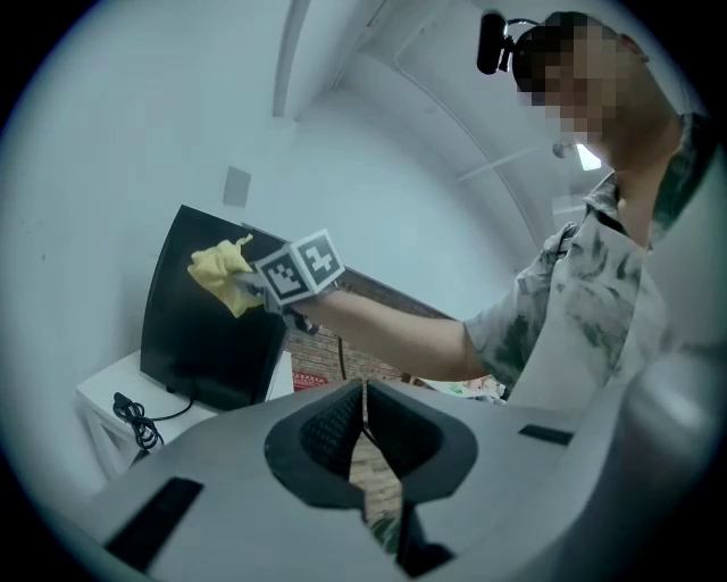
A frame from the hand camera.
distance camera the fridge @ 205,331
Give it in mm.
315
quick check: the point at 474,277 or the cloth @ 225,275 closer to cam?
cloth @ 225,275
Which one is closer to the lens, the point at 250,242 or the point at 377,344, in this image?
point at 377,344
So how far is the point at 377,344 from the point at 250,242? Give it in mm.
361
The cloth @ 225,275 is how far from the fridge @ 205,331? Give it in mm.
183
Depth reading at the point at 303,243? Give it in mm.
188
Based on this photo, what's the distance between the point at 303,204 and the point at 474,277? Give it in mm.
2118
Using depth, how far is the point at 303,243 from the point at 378,150? Give it in mm.
1684
